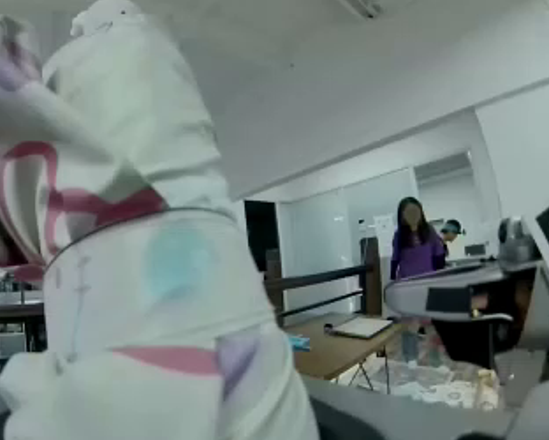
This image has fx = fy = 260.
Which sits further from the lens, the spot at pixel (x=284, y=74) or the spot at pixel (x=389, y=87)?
the spot at pixel (x=284, y=74)

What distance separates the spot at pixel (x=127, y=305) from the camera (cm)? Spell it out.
six centimetres

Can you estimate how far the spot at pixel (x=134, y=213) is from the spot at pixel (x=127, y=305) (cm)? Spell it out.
three centimetres

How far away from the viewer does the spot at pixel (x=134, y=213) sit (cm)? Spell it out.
seven centimetres

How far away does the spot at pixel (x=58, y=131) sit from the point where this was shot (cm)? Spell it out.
seven centimetres

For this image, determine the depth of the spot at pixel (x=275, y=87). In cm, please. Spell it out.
three hundred sixty-five centimetres

